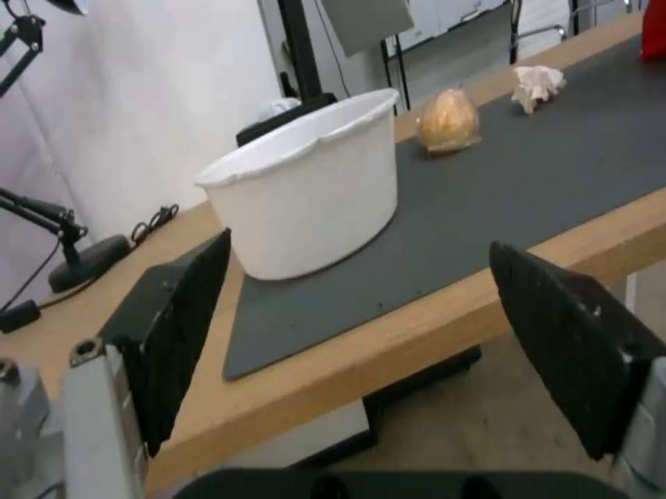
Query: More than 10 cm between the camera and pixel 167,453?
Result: yes
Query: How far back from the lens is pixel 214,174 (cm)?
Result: Looks like 39.8 cm.
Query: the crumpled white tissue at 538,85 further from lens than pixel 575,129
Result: yes
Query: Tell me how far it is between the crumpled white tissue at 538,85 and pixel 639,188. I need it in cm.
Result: 25.2 cm
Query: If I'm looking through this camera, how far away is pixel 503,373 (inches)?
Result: Pixel 503,373 sits about 46.4 in away.
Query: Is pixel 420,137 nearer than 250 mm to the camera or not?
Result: no
